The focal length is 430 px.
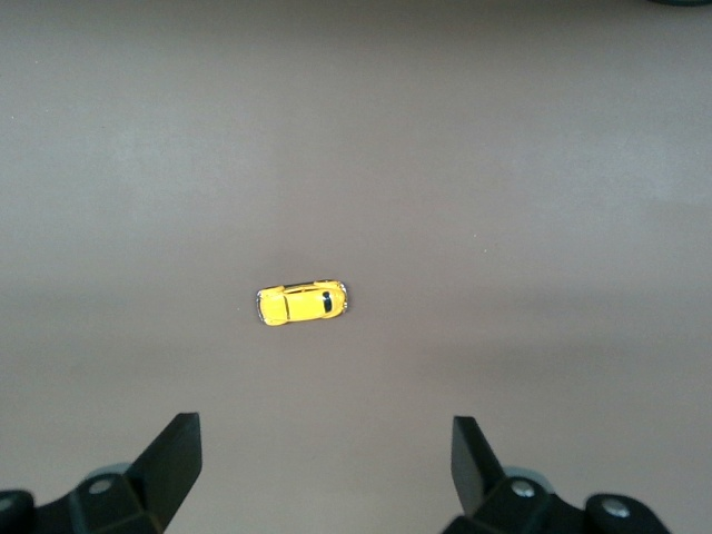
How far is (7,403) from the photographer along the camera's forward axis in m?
0.571

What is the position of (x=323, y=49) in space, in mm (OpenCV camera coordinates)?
(-42, -259, 505)

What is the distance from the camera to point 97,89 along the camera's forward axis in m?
0.513

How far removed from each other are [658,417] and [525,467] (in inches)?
7.26

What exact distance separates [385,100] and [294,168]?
0.447ft

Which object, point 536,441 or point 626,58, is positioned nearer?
point 626,58

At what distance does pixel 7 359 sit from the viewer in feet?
1.846

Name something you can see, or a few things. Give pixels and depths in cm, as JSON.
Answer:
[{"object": "yellow beetle car", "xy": [304, 303], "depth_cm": 51.4}]

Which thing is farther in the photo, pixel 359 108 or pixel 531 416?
pixel 531 416

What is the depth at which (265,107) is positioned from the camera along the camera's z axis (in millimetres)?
515

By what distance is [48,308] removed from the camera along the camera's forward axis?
0.552 m

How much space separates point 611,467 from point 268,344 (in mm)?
486

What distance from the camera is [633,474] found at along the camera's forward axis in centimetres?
57.2

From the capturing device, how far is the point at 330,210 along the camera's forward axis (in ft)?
1.747

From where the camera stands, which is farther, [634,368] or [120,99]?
[634,368]

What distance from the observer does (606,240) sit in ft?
1.744

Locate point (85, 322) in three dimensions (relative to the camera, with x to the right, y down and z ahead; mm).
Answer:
(-355, 69, 554)

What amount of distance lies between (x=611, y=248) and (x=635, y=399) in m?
0.204
